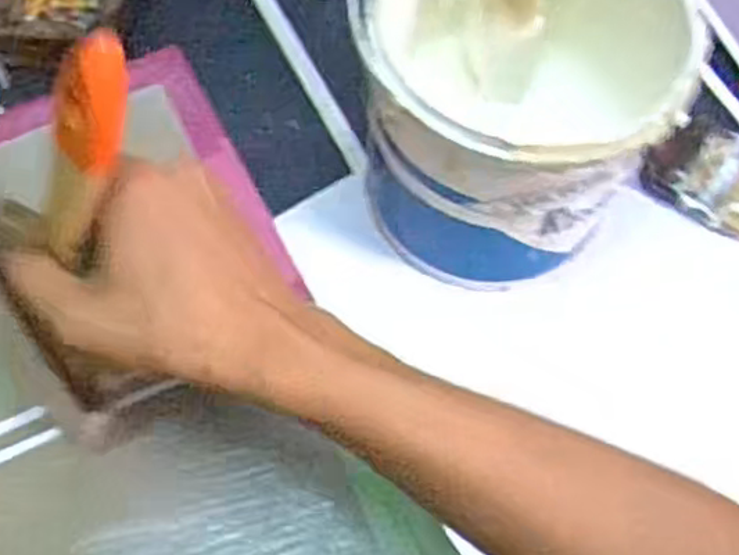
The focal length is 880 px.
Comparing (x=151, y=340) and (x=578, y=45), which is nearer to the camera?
(x=151, y=340)

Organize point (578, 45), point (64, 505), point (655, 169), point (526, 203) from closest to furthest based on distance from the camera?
point (64, 505), point (526, 203), point (578, 45), point (655, 169)

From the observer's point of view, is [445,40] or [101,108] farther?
[445,40]

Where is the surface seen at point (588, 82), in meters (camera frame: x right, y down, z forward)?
(0.134, -0.120, 0.536)

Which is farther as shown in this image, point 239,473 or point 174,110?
point 174,110

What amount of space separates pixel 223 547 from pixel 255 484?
1.24 inches

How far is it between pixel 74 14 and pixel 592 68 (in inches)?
15.30

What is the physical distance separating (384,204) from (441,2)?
0.147 m

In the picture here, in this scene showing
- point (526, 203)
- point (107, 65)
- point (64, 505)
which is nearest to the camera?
point (107, 65)

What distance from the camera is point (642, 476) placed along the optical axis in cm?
34.3

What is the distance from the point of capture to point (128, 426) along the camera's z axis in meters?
0.428

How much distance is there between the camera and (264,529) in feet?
1.389

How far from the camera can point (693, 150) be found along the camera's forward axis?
62.6cm

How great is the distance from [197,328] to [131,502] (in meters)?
0.145

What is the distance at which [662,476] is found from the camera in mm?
346

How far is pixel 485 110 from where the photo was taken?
59.9 centimetres

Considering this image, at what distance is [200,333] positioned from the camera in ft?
1.043

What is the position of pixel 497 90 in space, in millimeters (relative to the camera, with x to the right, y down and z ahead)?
(84, -123, 577)

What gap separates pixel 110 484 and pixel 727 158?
18.25 inches

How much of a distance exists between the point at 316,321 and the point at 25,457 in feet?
0.594

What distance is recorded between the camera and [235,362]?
1.044 feet

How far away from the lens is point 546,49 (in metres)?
0.559

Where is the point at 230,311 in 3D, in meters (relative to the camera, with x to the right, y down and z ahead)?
(-0.051, 0.012, 0.322)
